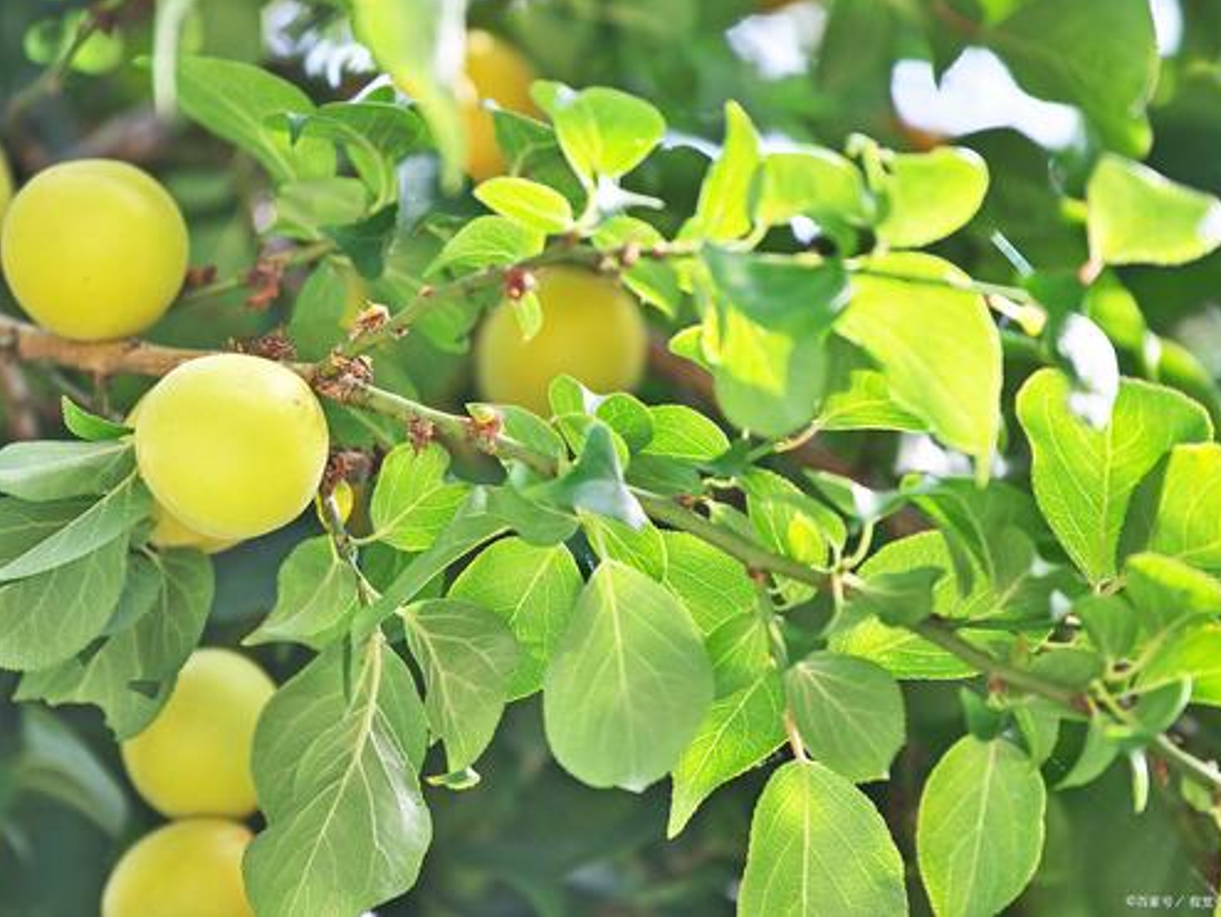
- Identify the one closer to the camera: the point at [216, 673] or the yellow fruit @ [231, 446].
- The yellow fruit @ [231, 446] is in front.
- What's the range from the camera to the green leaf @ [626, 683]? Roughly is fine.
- Close to 49 centimeters.
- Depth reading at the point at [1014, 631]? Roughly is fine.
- Depth: 51 centimeters.
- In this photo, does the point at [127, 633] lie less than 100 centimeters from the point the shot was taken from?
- Yes
